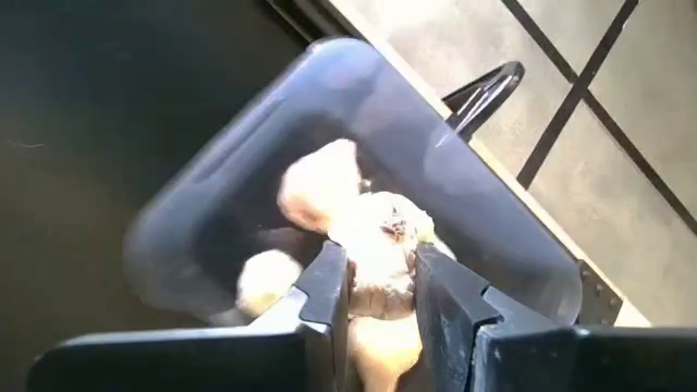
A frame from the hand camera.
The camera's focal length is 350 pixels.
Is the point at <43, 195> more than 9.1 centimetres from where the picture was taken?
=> yes
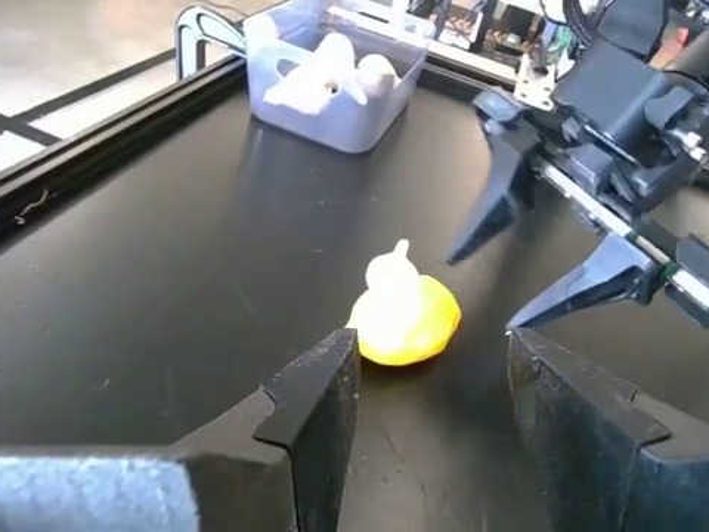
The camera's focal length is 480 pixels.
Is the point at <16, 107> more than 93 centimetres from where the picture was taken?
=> yes
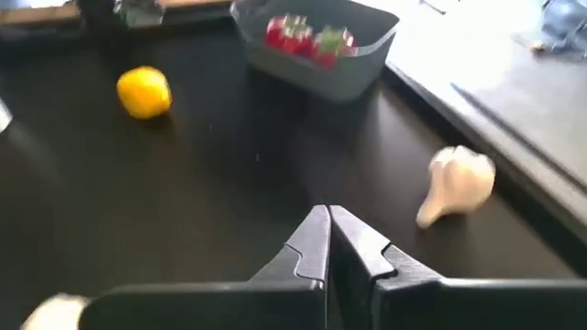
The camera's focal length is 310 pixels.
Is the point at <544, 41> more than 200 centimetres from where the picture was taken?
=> yes
